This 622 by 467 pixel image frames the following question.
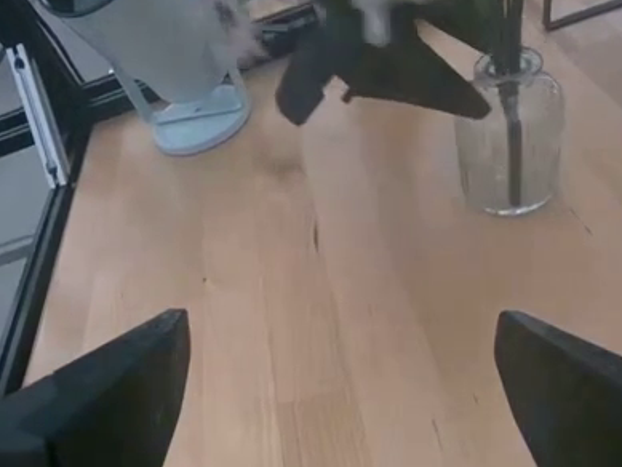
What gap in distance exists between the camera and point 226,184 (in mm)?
456

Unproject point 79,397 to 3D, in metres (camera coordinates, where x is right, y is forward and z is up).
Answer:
(-0.030, 0.066, -0.021)

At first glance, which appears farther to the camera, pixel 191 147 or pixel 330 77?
pixel 191 147

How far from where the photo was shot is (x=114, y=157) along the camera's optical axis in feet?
1.793

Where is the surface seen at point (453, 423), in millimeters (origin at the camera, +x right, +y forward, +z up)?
(73, 264, -97)

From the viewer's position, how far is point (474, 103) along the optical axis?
293mm

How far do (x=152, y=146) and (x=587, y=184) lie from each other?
402 millimetres

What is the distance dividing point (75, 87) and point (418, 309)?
0.485 meters

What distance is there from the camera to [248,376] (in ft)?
1.039

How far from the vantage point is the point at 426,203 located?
0.374m

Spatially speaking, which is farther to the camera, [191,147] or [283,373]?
[191,147]

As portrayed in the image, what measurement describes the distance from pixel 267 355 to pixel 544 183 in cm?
20.7

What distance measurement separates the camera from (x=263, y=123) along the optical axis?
506 mm

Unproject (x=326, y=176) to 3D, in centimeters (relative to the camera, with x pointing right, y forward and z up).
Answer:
(1.3, 42.5, 4.6)

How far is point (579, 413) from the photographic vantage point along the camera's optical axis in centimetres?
8.1

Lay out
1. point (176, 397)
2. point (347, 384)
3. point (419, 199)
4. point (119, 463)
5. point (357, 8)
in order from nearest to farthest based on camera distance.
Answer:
point (119, 463), point (176, 397), point (357, 8), point (347, 384), point (419, 199)

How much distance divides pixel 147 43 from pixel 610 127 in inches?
14.04

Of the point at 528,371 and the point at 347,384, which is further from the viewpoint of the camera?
the point at 347,384

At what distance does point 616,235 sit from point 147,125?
1.419 feet

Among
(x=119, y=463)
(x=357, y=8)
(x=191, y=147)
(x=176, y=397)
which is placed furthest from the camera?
(x=191, y=147)

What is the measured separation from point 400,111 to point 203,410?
296 millimetres

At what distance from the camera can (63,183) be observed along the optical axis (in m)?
0.537

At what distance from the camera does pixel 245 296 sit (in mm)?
362
